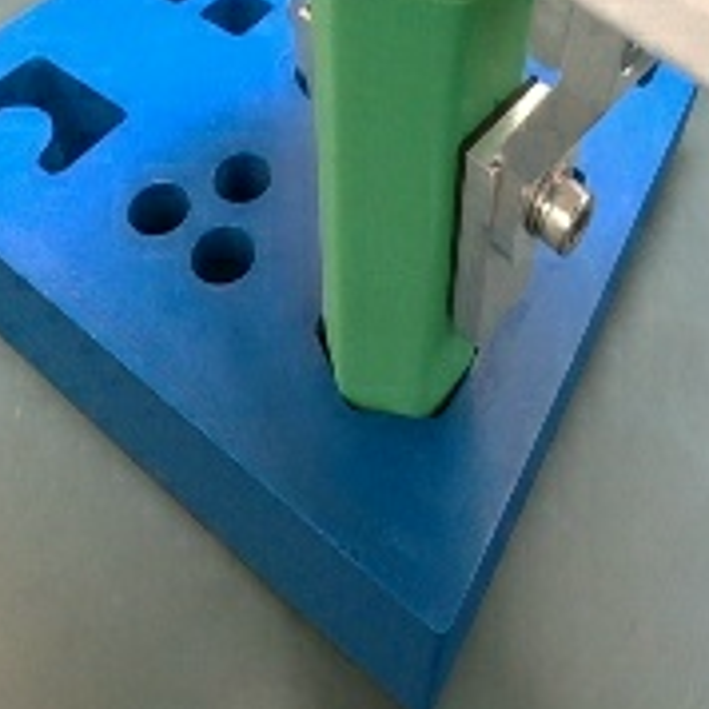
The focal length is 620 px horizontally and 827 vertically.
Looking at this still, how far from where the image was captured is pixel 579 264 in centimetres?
18.8

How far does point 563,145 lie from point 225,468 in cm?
9.8

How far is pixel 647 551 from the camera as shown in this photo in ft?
0.612

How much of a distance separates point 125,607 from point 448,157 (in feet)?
0.441

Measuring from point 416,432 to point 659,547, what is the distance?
90 mm

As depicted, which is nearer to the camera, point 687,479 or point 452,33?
point 452,33

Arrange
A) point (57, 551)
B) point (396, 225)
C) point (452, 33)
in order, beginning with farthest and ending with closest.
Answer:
1. point (57, 551)
2. point (396, 225)
3. point (452, 33)

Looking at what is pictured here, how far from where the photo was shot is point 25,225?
188mm

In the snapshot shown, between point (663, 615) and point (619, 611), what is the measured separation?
0.013 meters

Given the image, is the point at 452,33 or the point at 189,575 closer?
the point at 452,33

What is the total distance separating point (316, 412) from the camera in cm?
16.0

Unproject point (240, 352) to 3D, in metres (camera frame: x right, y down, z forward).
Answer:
(-0.030, 0.000, 0.169)

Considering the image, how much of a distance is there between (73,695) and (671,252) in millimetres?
243

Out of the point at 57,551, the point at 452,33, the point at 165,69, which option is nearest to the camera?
the point at 452,33

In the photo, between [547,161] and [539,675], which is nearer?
[547,161]

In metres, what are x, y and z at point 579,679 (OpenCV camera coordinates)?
(0.063, 0.068, 0.169)

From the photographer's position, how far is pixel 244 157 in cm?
20.3

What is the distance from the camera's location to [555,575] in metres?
0.184

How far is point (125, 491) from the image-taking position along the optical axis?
0.200 metres

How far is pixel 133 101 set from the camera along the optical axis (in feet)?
0.708

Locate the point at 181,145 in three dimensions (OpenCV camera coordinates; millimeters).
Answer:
(-56, -51, 205)

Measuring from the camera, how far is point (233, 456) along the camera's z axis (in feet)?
0.498
